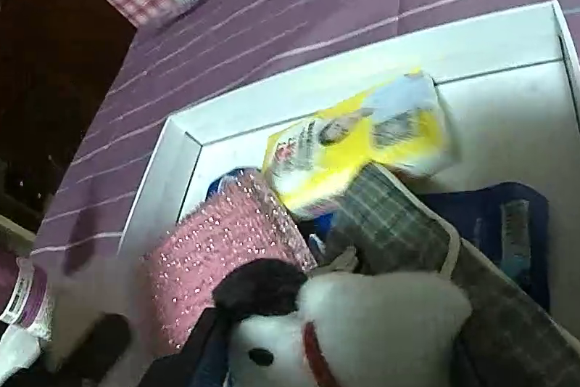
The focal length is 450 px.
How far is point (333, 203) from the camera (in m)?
0.207
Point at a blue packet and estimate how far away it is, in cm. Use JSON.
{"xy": [500, 218], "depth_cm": 17.0}
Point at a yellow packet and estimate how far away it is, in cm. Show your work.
Location: (395, 123)
Endpoints: (267, 179), (443, 115)
Span in the image = √((443 - 267)² + (179 - 115)²) = 187 px
Actual span ≈ 9.2 cm
Distance = focal length × actual span / span in the image = 450 × 9.2 / 187 = 22.1 cm
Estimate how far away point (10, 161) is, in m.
1.284
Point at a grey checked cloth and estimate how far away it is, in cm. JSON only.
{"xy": [403, 238], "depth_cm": 14.9}
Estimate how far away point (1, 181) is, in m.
2.016
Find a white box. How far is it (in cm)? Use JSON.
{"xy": [508, 74], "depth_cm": 21.7}
